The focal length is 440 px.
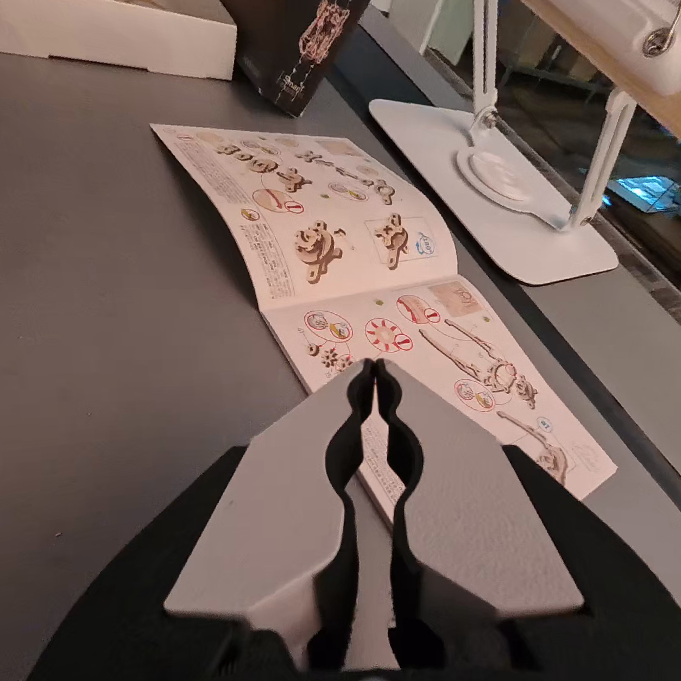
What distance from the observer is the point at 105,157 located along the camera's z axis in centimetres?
25.5

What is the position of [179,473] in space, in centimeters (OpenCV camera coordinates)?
(-5.7, 4.9, 15.6)

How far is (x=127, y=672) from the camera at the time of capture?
5.4cm

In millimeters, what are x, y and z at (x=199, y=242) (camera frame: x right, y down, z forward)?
(-69, -46, 236)

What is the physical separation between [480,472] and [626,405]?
0.781 feet

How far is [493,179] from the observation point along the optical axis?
14.98 inches

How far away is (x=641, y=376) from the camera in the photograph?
0.945 feet

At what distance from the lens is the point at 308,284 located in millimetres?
231

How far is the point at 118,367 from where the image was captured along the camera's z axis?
0.177 meters

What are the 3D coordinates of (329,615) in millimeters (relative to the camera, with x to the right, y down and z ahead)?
(-2, 47, 69)

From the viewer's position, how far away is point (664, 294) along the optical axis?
6.957 feet

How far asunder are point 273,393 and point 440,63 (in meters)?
3.562

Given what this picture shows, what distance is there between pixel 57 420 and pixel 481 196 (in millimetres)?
335

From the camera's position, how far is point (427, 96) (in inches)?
18.85

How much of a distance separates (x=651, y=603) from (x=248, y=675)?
57mm

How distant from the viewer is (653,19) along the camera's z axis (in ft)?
0.682
